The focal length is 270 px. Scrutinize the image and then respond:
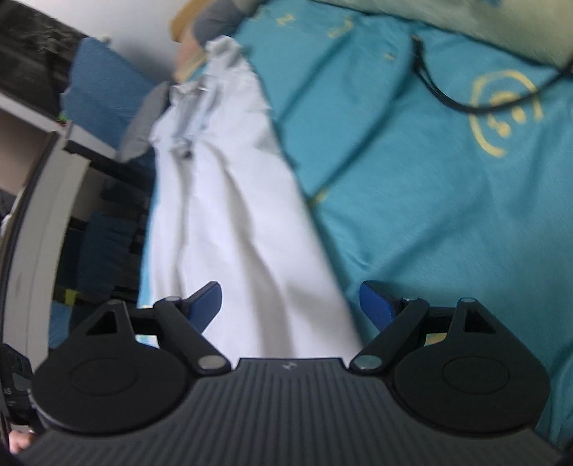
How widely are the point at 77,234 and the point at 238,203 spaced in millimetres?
1509

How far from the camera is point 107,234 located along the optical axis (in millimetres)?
1068

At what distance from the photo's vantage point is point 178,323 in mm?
73

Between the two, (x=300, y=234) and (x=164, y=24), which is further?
(x=164, y=24)

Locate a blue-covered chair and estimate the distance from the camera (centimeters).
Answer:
[96, 96], 100.4 centimeters

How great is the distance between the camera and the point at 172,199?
0.35 meters

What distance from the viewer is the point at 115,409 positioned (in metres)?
0.03

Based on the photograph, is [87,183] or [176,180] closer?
[176,180]

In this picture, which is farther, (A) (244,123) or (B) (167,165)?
(B) (167,165)

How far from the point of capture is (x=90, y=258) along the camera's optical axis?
0.96 m

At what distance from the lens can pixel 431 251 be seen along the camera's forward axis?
15.4 centimetres

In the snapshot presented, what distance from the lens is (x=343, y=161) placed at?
219 millimetres

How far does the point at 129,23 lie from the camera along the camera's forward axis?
830 mm

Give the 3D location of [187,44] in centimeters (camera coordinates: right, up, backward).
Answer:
(-32.5, 55.6, -65.0)

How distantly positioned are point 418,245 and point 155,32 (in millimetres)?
1412

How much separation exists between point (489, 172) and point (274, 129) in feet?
0.73

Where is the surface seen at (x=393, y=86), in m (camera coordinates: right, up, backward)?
(0.094, 0.124, -0.208)

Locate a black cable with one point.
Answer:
[436,89]

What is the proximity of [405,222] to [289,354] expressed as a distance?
12.6 cm
